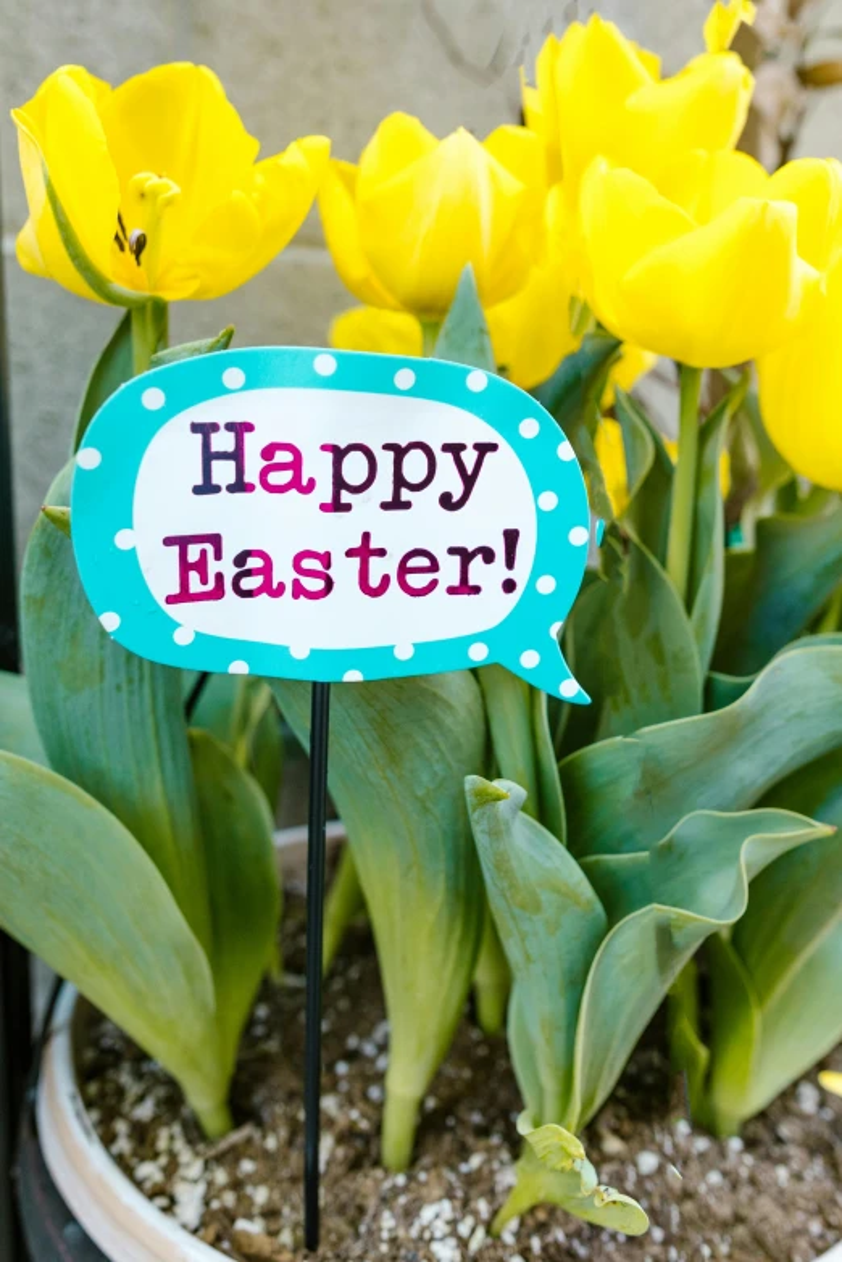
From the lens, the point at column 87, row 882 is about 0.43 m away.
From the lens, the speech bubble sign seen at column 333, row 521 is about 0.36 m away.
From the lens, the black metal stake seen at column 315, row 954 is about 0.41 m away.
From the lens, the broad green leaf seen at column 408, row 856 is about 0.44 m away.
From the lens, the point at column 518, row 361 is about 0.48 m away.
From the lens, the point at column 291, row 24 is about 0.63 m away.
